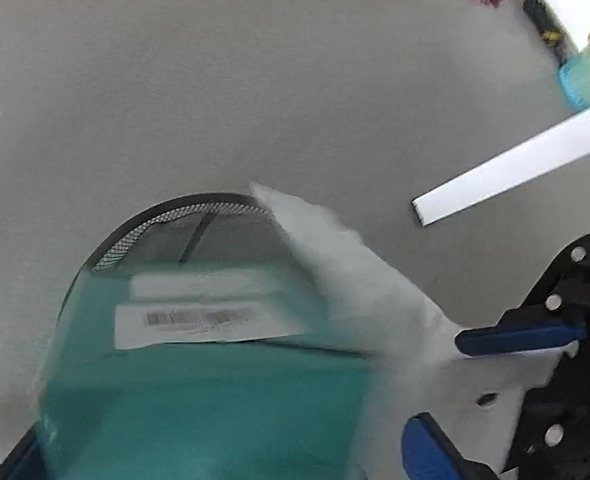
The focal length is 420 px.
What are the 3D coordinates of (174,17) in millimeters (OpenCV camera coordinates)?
(-150, -309, 500)

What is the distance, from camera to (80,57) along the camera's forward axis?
429mm

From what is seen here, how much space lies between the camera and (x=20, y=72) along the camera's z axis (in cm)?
39.3

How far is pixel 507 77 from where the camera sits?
38.03 inches

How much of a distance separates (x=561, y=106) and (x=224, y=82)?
1153 mm

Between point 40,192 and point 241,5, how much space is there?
1.296 ft

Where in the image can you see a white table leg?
[539,161]

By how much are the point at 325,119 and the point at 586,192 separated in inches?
34.03

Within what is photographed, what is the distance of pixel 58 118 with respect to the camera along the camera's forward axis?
400 mm

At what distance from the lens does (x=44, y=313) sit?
1.130ft

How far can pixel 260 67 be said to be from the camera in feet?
1.75

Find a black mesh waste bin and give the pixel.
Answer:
(164, 235)

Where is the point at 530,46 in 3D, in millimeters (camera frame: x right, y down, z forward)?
(808, -669, 1150)

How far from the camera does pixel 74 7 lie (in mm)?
443

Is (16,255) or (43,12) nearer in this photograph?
(16,255)

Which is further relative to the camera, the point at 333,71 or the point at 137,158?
the point at 333,71

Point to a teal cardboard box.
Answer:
(212, 448)

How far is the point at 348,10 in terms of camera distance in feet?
2.14

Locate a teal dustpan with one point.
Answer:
(586, 74)

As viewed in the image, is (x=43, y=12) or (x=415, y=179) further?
(x=415, y=179)

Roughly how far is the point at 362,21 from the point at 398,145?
24.8cm
